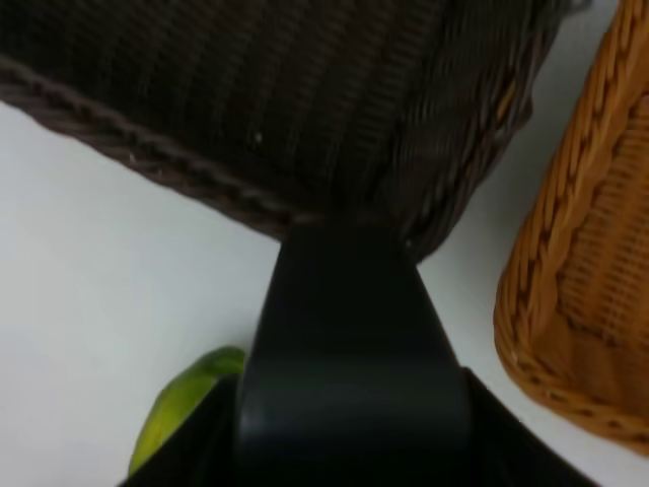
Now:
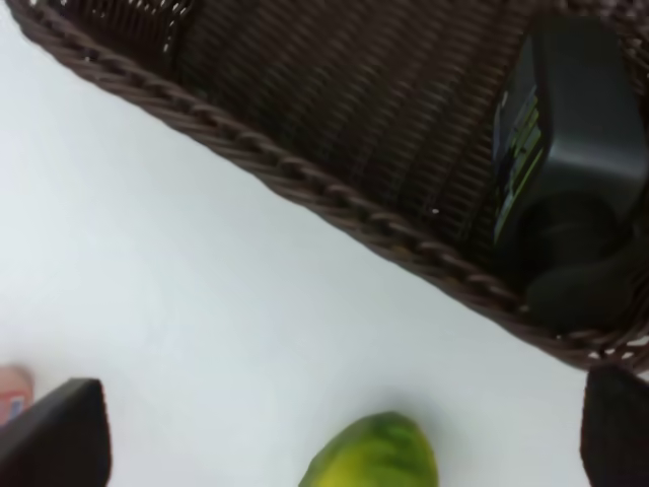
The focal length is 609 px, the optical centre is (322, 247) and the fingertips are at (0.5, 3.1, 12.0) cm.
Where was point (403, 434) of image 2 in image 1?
[230, 364]
